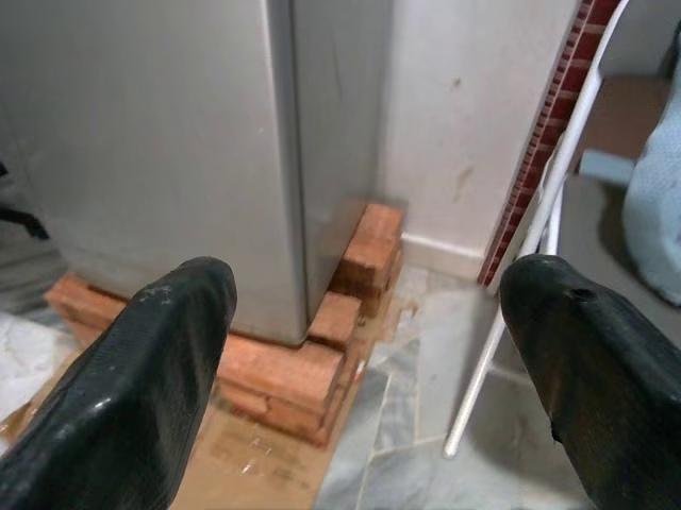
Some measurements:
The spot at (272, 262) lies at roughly 23.1 inches from the camera.
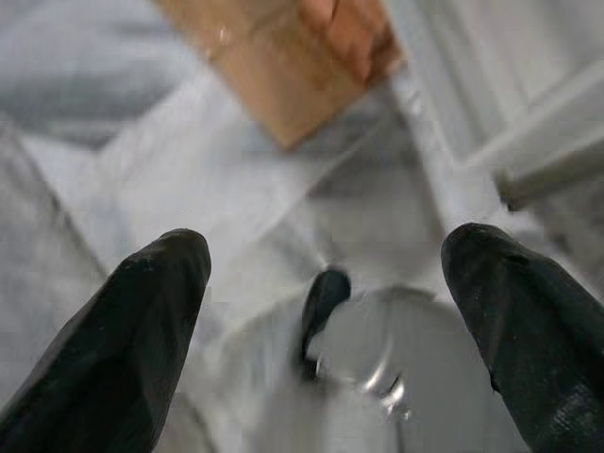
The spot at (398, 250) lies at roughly 26.7 inches from the camera.
